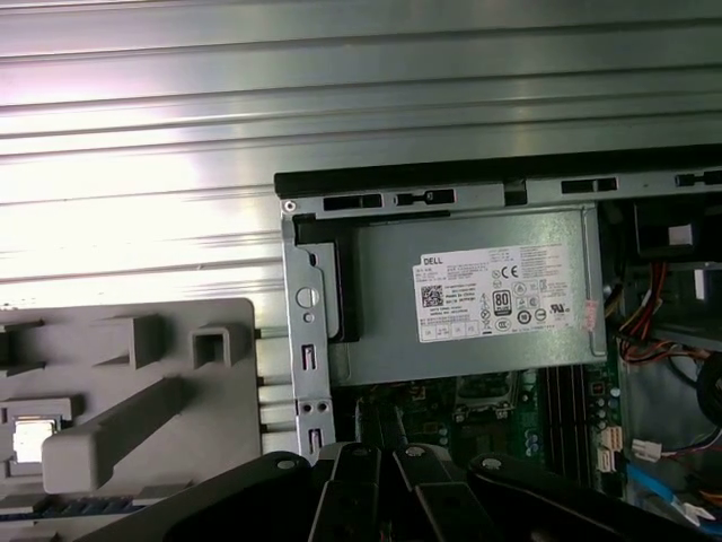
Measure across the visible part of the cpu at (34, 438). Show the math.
Real size ≈ 3.5 cm
Edge pixels: (34, 418), (34, 463)
Size in pixels = 463 - 418 = 45 px
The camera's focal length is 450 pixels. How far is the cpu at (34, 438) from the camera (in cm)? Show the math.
Depth = focal length * real size / size in pixels = 450 * 3.5 / 45 = 35.0 cm
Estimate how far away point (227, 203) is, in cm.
37.0
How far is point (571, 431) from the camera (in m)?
0.359
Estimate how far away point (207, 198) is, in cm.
36.9
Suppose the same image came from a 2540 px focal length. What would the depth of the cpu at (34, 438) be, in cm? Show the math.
Depth = focal length * real size / size in pixels = 2540 * 3.5 / 45 = 197.6 cm
